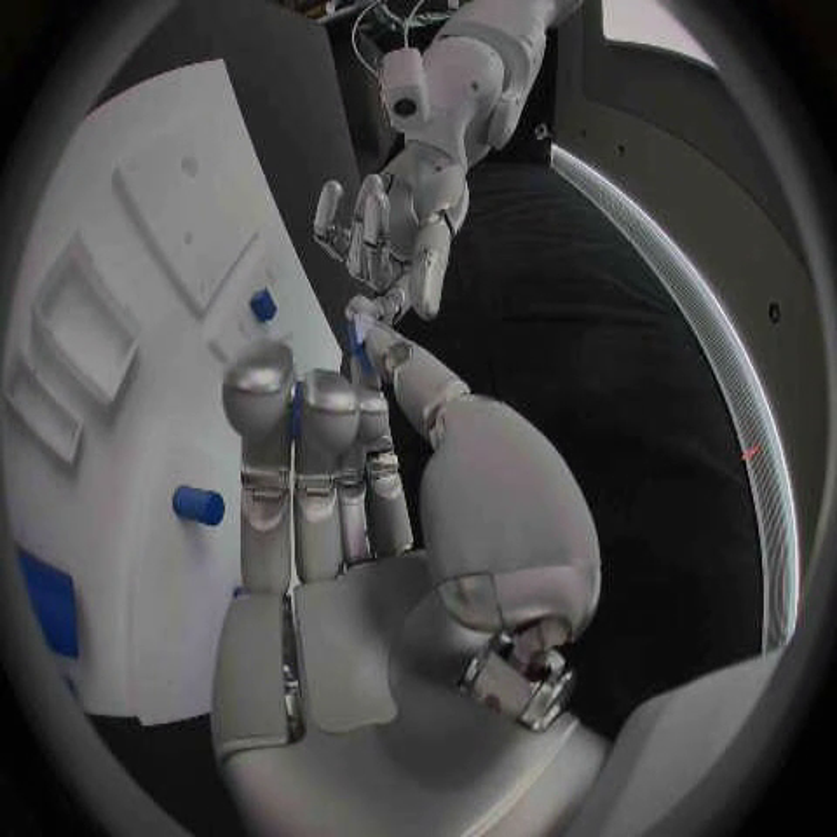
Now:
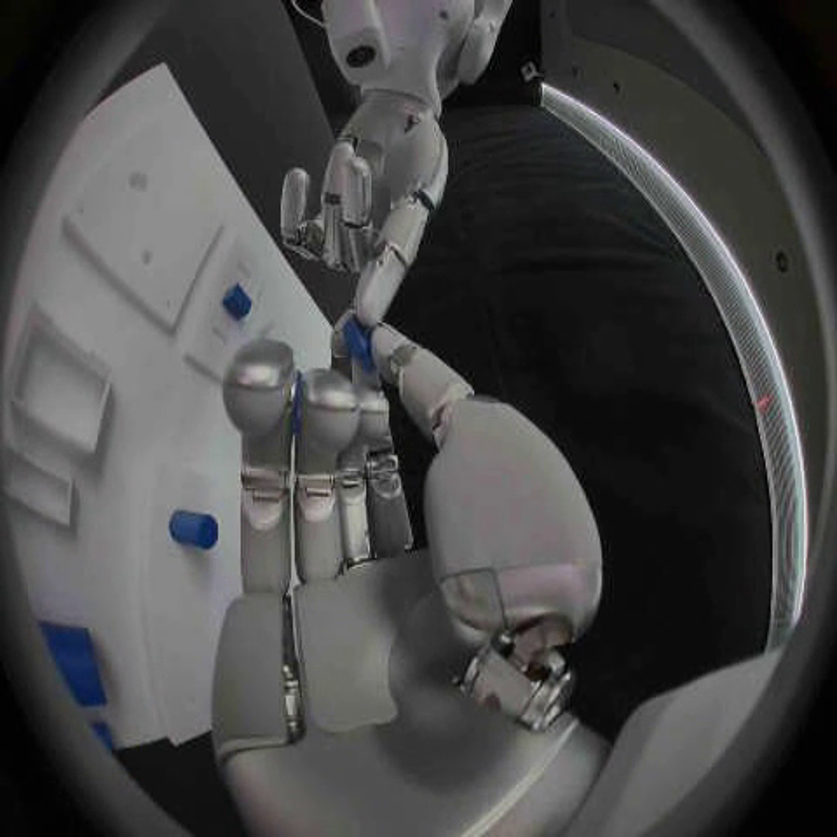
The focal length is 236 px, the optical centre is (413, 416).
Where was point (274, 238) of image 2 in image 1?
[300, 256]
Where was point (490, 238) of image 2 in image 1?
[493, 287]
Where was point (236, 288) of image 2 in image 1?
[264, 292]
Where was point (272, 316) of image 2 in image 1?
[292, 328]
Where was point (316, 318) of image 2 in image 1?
[328, 337]
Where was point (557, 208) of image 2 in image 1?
[557, 263]
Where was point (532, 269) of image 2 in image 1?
[531, 320]
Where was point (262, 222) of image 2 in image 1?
[291, 240]
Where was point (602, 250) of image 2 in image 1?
[598, 305]
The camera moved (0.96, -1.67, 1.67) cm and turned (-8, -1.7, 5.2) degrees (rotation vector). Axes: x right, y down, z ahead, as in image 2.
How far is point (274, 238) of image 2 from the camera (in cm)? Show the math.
Match in image 1: (300, 256)
Lens distortion: too large to triangulate
Estimated depth ≈ 23.3 cm
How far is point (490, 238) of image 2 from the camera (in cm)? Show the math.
Match in image 1: (493, 287)
Lens distortion: too large to triangulate
Estimated depth ≈ 85.7 cm
